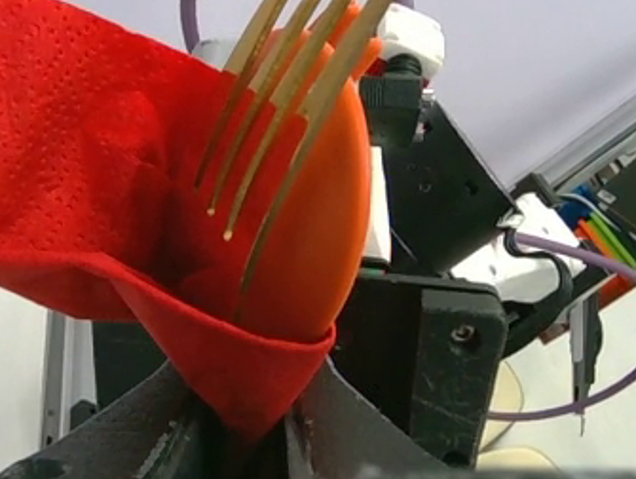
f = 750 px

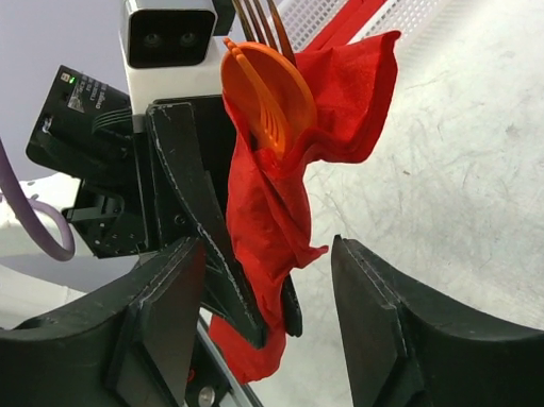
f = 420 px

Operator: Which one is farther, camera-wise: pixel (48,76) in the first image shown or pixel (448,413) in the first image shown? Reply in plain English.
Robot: Pixel (448,413) in the first image shown is further.
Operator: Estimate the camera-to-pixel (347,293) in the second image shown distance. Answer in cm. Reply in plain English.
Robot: Looks like 12.3 cm.
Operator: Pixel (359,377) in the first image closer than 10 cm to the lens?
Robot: No
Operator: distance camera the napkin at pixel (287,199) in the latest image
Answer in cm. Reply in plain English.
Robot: I'd say 15.2 cm.
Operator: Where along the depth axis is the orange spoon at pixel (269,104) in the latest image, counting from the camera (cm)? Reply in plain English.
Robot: Close to 13.8 cm.
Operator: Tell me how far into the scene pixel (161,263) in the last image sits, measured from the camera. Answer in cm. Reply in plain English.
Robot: The camera is 11.1 cm from pixel (161,263) in the last image.
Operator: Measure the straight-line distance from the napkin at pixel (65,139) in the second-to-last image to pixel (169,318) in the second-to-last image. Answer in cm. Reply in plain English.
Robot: Best guess: 3.2 cm.
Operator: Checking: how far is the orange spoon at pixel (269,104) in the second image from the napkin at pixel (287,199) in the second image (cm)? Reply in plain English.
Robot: ~3.5 cm
